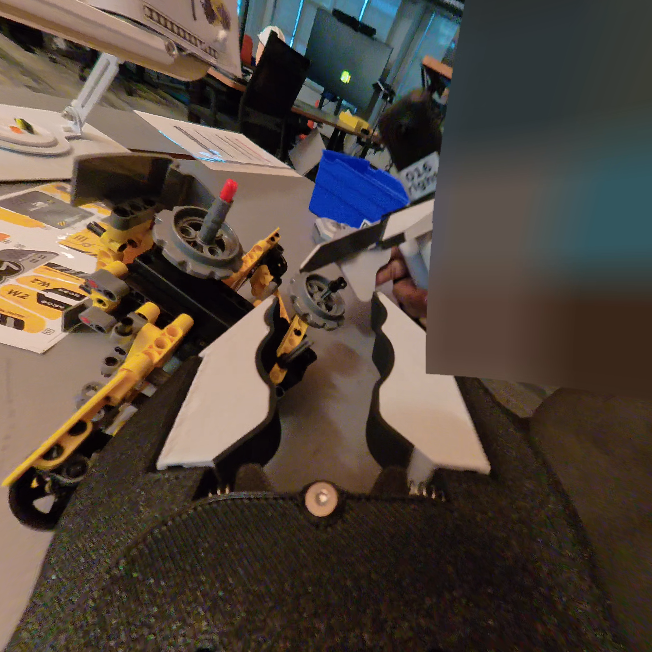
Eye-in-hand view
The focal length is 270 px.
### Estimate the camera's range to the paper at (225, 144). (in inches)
23.9

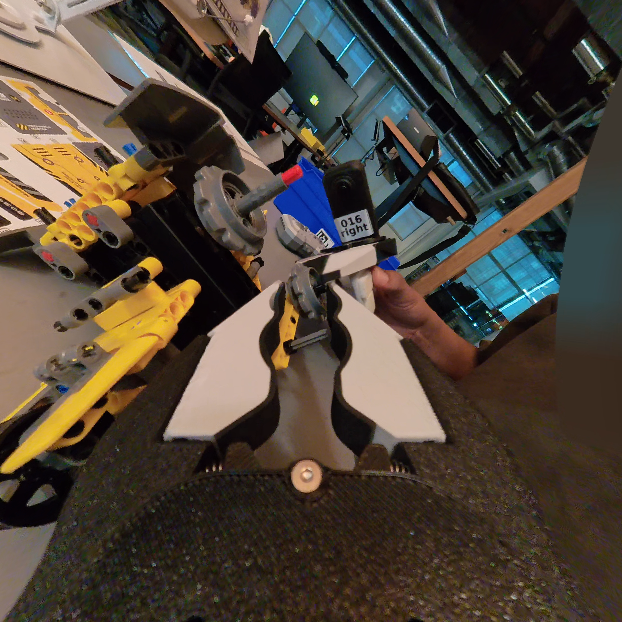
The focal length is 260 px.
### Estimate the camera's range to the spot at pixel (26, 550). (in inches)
3.4

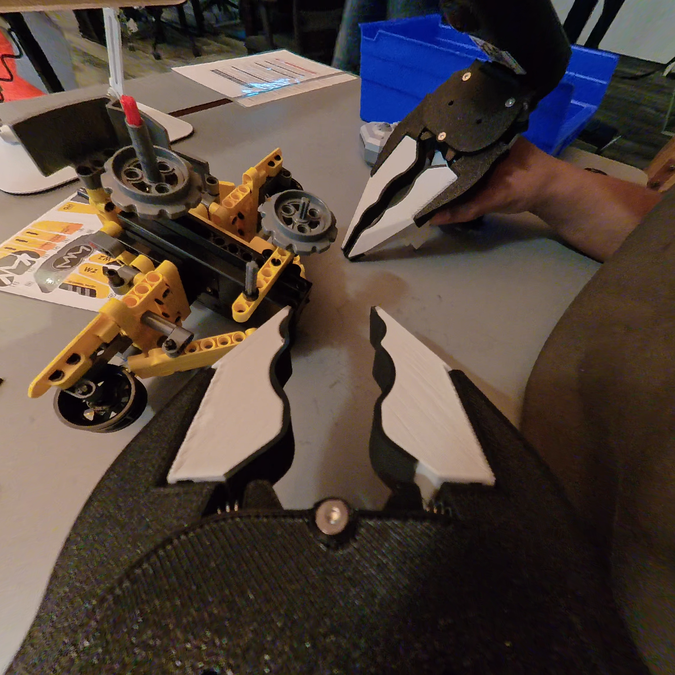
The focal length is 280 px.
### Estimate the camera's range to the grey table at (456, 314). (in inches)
9.3

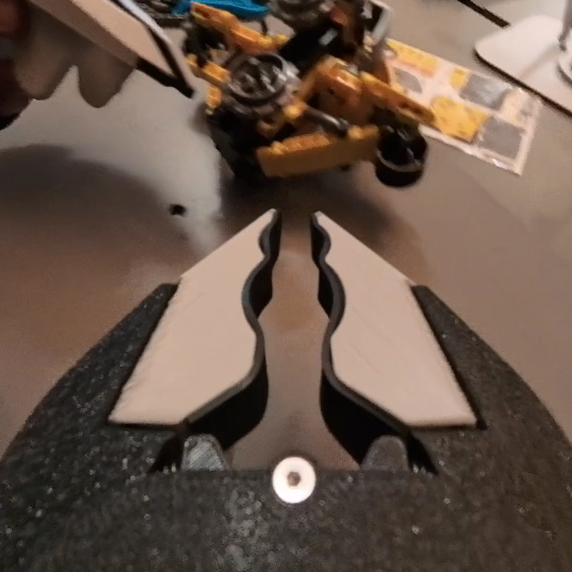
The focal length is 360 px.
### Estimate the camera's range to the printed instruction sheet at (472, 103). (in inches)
12.5

